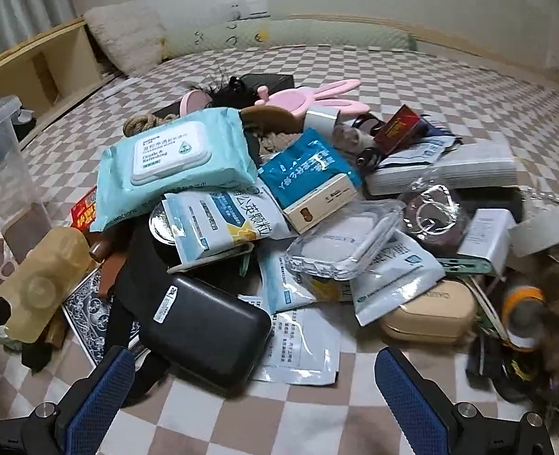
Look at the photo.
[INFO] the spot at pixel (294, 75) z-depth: 59.9 centimeters
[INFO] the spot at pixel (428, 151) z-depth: 25.0 centimeters
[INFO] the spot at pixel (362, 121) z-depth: 30.0 centimeters
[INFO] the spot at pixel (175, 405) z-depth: 15.5 centimeters
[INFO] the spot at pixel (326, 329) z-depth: 18.2 centimeters
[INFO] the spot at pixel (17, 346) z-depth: 17.6 centimeters
